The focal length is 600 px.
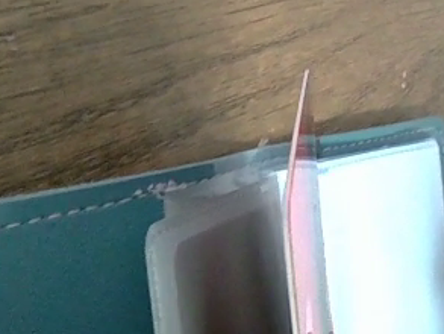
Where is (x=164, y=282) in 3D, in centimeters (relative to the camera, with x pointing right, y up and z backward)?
(-0.8, -1.7, -8.8)

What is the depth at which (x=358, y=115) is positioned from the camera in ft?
0.529

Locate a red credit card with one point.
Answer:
[302, 240]

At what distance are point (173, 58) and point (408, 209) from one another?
0.071 m

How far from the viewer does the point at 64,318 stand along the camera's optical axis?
0.079 m

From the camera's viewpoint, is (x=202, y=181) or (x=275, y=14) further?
(x=275, y=14)

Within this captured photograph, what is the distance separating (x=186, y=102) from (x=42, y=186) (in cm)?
3.5

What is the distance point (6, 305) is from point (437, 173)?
0.398ft

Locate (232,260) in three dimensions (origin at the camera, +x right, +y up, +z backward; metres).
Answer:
(0.002, -0.016, -0.099)

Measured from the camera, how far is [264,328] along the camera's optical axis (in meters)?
0.102

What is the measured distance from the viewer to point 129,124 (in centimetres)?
11.7

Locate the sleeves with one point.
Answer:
[382, 286]

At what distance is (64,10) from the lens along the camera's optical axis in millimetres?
111

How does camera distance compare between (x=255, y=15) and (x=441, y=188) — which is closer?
(x=255, y=15)

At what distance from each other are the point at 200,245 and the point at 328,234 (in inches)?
1.73

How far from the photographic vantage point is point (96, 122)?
113mm

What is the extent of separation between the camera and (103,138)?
0.114m

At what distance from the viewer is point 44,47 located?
108 millimetres

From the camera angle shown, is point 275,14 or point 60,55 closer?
point 60,55
